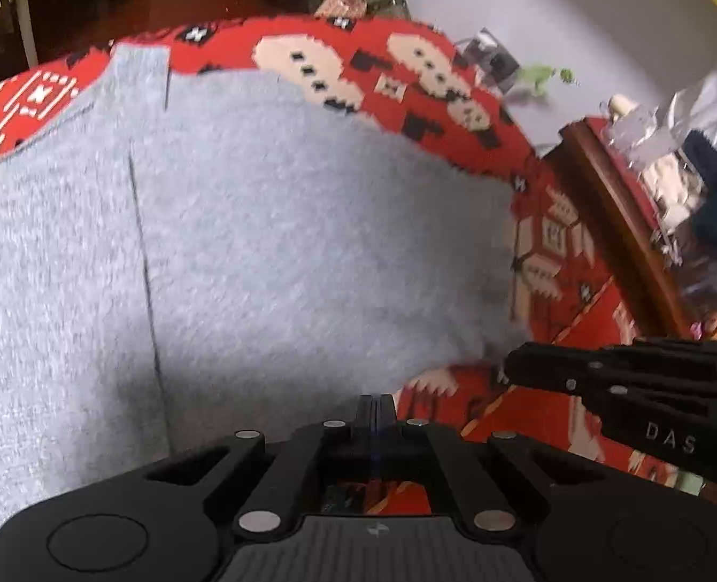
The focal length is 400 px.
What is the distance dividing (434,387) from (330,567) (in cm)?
15.9

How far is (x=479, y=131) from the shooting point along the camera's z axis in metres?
0.303

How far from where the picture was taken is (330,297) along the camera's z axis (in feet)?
0.629

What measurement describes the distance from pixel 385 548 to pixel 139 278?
15.0 centimetres

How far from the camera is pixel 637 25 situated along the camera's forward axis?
0.531 m

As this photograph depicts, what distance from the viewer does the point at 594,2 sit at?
0.583m

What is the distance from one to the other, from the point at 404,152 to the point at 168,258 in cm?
16.3

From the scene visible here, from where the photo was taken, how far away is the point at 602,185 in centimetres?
45.1

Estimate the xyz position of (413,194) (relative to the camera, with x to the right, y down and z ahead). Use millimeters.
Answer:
(33, -60, 240)

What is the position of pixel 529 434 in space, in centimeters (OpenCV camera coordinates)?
(10.3, 8.6, 21.6)

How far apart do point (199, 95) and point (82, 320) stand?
0.143m

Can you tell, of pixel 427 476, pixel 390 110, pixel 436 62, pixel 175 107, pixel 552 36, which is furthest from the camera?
pixel 552 36

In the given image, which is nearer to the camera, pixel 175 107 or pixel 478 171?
pixel 175 107

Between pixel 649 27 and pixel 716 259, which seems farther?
pixel 649 27

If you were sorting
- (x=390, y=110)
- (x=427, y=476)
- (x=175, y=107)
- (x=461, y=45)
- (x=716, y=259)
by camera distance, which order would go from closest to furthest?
(x=427, y=476) < (x=175, y=107) < (x=390, y=110) < (x=716, y=259) < (x=461, y=45)

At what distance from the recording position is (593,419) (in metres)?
0.247

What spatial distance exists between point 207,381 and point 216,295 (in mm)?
38

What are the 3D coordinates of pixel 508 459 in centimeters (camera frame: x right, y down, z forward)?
(3.3, 3.7, 7.8)

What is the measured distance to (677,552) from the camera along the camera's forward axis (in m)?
0.037

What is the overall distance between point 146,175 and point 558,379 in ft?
0.713

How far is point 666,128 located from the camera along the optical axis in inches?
15.86

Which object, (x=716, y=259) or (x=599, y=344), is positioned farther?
(x=716, y=259)

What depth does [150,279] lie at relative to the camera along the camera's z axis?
158mm
